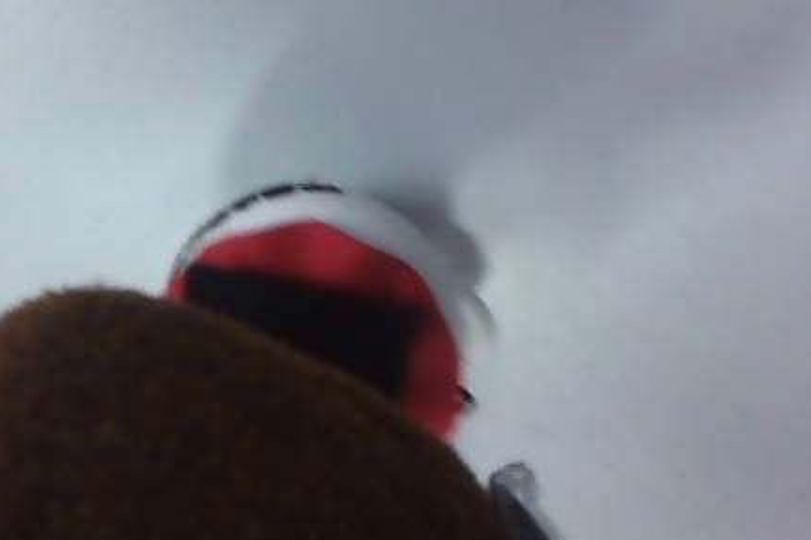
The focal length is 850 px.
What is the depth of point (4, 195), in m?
0.190
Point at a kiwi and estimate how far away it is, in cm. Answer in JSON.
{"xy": [166, 482], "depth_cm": 6.9}
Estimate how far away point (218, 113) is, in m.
0.178
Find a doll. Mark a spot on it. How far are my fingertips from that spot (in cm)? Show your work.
Where the fingertips would meet: at (225, 492), depth ≈ 9.6 cm
Doll: at (325, 304), depth ≈ 12.8 cm
Forward = object depth - fingertip depth = 12.8 - 9.6 = 3.2 cm
Right of the fingertips ≈ 1.2 cm
Down from the fingertips ≈ -1.6 cm
Straight-line distance = sqrt(forward^2 + right^2 + down^2) = sqrt(3.2^2 + 1.2^2 + (-1.6)^2) = 3.8 cm
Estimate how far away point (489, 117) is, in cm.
17.1
